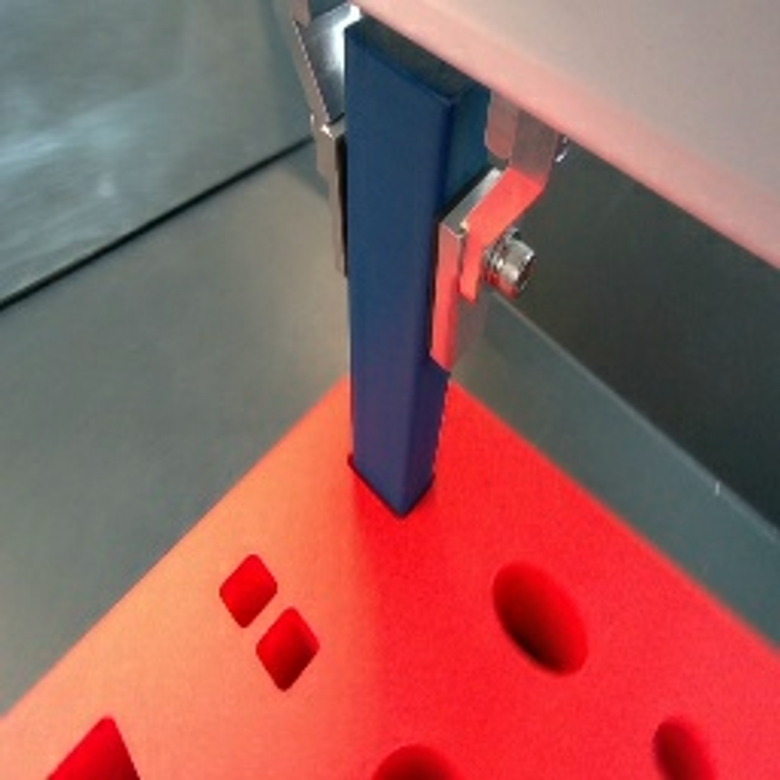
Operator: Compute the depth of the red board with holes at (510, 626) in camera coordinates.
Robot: 202 millimeters
